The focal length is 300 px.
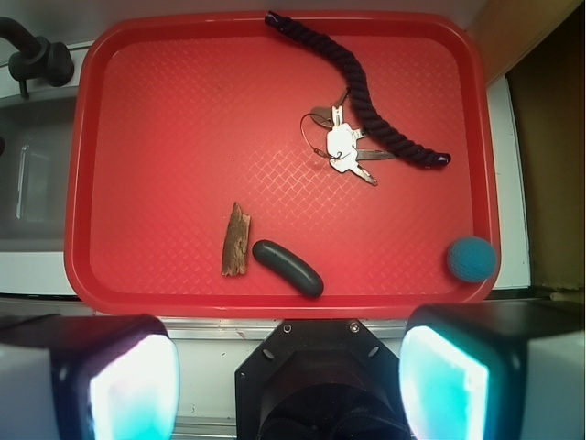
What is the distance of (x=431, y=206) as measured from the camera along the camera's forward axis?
293 mm

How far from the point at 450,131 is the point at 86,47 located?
42.1cm

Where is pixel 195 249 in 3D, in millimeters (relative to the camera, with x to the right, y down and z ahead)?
(-82, 25, 298)

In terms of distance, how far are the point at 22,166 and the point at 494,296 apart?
52.2cm

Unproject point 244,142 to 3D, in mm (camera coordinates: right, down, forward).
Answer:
(-35, -83, 308)

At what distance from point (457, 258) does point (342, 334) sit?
12.3 cm

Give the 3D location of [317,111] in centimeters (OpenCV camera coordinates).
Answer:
(4.0, -11.6, 30.8)

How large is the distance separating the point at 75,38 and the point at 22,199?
0.200m

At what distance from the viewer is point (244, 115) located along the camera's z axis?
0.311m

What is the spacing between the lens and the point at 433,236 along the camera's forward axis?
0.953ft

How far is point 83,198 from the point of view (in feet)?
0.980

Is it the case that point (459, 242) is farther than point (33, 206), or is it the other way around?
point (33, 206)

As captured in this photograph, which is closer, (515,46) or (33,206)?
(515,46)

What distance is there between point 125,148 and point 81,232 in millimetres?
97

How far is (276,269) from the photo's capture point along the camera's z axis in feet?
0.930

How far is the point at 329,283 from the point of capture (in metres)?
0.289

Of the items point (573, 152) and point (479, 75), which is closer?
point (573, 152)

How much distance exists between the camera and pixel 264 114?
0.311 meters

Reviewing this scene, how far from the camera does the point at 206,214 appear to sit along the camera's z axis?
0.987 feet

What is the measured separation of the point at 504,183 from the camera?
29.8 cm

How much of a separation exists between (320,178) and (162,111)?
0.591ft
